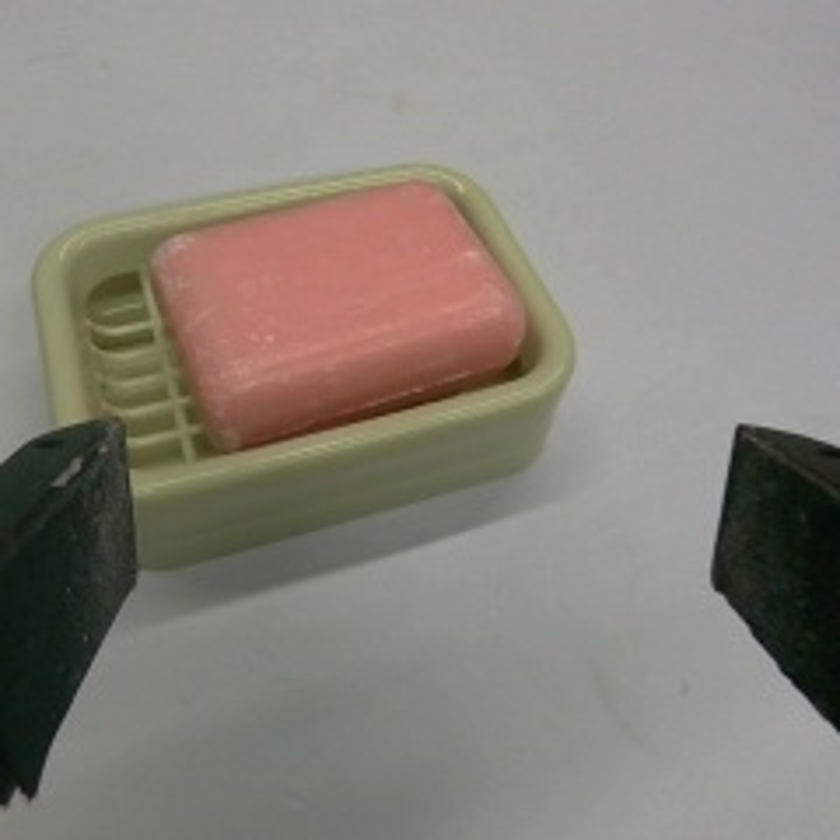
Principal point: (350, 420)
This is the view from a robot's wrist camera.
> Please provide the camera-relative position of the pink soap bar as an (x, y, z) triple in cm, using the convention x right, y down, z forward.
(-0.2, -2.4, 16.8)
